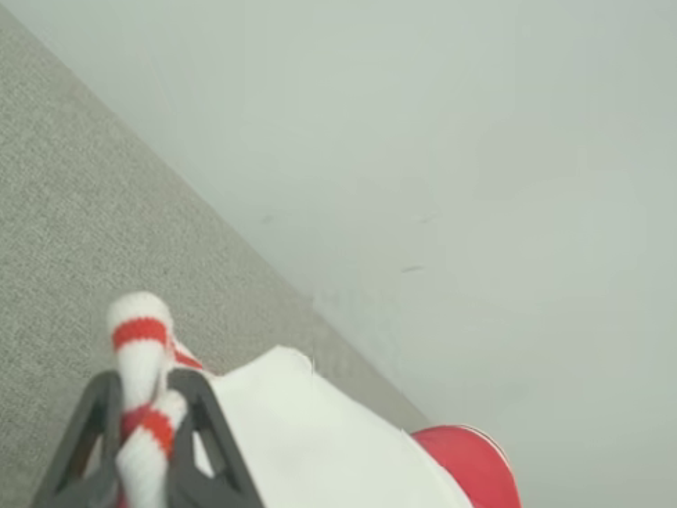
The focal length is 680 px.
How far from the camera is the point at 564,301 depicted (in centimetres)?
62.3

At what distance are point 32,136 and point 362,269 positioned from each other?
1.284 ft

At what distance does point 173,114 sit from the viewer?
0.511m

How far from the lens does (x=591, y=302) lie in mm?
624

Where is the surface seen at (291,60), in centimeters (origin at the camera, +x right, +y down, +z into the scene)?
(-3.4, -13.5, 49.5)

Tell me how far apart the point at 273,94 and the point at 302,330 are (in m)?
0.232

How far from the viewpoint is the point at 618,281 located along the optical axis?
2.010 ft

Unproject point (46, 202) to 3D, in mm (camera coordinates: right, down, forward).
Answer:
(-96, -19, 216)

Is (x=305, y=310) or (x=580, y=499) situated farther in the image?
(x=580, y=499)

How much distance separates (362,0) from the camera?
1.564ft

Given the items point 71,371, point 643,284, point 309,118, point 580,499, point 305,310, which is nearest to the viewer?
point 71,371

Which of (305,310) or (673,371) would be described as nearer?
(305,310)

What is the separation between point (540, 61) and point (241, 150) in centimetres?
20.5

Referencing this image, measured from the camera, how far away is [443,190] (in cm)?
55.9

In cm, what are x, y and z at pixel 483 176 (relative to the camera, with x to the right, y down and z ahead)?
(10.1, -5.6, 55.5)

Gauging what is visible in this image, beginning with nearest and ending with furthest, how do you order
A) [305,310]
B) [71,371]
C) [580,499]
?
[71,371] < [305,310] < [580,499]

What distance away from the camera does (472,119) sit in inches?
20.82

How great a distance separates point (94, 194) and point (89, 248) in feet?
0.103

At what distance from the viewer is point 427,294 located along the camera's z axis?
61.5cm

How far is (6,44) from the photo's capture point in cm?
25.7

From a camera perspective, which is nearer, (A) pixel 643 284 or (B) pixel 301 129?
(B) pixel 301 129

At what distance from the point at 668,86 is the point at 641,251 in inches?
5.13

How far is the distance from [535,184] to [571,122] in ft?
0.163
